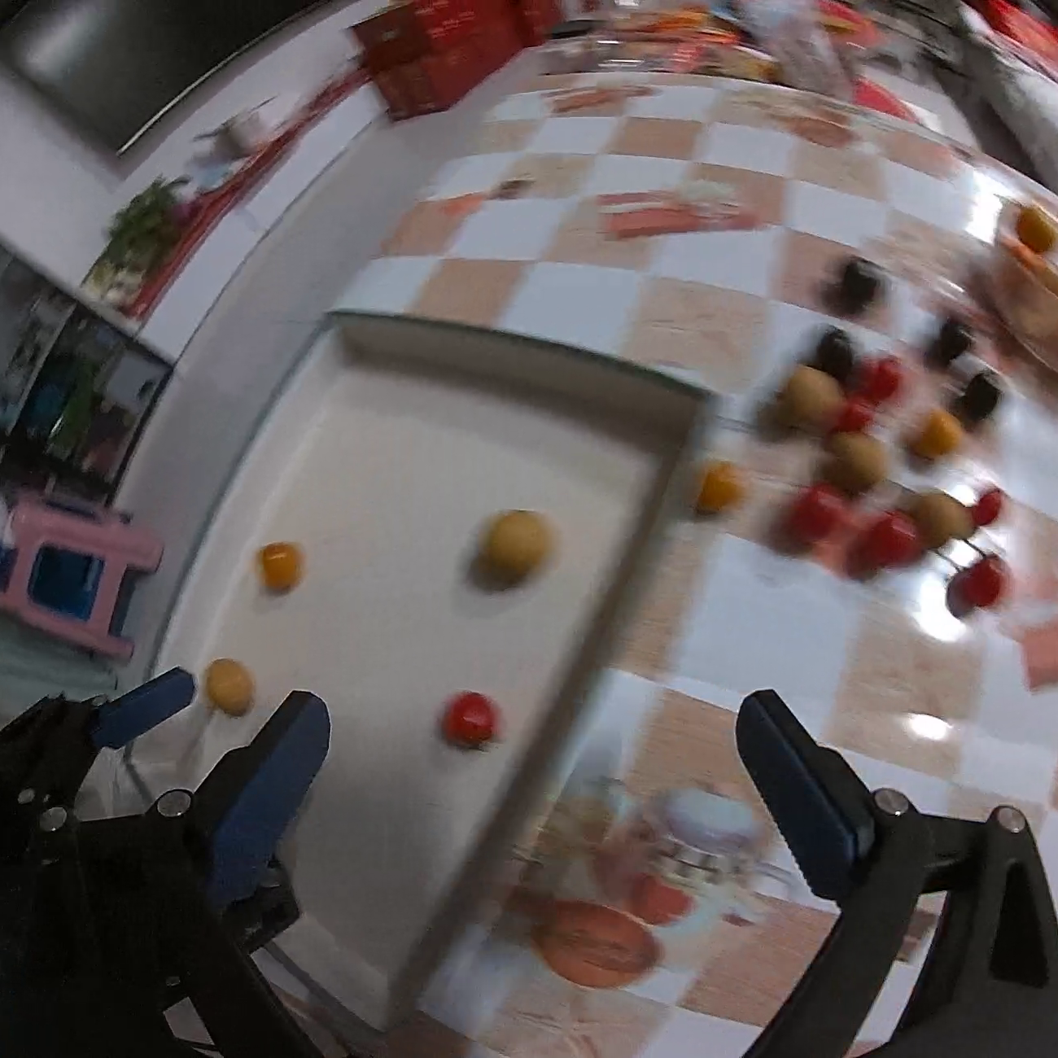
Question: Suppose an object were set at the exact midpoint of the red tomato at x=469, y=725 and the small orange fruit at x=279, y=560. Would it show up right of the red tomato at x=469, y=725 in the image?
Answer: no

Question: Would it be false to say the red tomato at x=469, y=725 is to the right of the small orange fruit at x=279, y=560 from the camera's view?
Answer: no

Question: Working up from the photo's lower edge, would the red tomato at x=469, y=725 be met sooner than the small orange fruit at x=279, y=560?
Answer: yes

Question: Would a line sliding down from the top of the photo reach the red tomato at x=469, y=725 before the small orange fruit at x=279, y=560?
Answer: no

